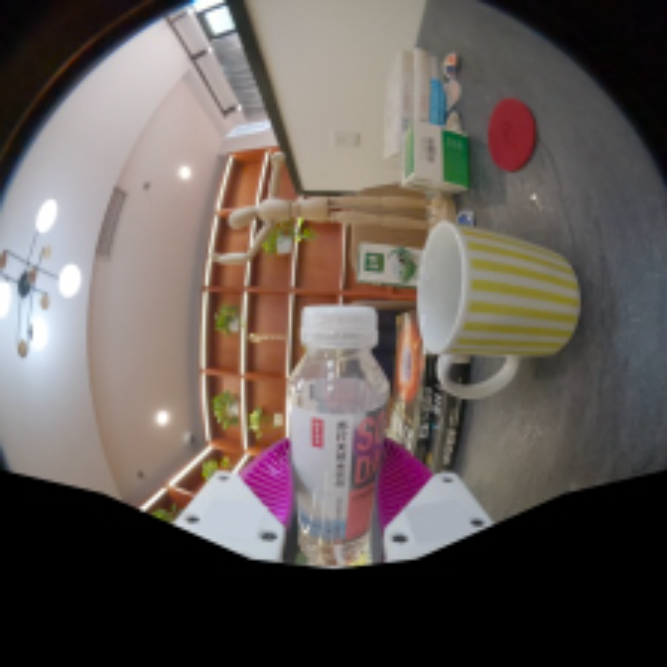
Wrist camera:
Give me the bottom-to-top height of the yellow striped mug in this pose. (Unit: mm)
96
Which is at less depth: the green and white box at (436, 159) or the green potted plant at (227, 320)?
green and white box
